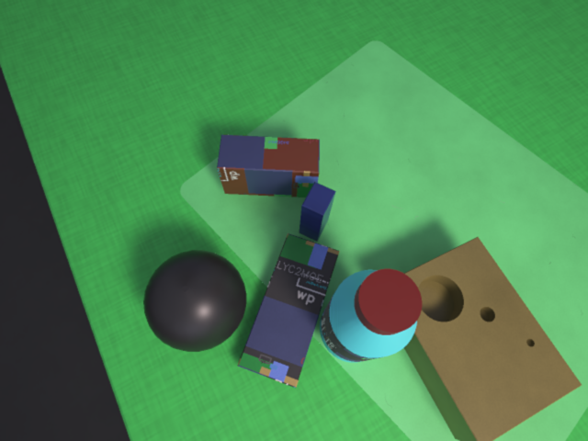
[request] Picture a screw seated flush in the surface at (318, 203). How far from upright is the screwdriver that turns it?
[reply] 0°
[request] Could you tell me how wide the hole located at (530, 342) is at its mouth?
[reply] 5 millimetres
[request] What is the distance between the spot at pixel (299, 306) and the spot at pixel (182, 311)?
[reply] 87 millimetres
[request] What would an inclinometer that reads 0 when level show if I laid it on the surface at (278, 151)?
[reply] 0°
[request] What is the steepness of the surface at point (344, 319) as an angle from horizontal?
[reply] 64°
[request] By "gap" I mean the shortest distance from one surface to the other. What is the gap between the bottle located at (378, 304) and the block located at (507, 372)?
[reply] 4 millimetres
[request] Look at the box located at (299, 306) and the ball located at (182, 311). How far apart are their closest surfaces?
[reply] 11 millimetres
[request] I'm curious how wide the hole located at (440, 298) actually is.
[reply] 32 millimetres
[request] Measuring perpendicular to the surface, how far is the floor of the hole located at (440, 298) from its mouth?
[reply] 16 millimetres
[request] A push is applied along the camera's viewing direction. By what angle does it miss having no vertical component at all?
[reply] 68°
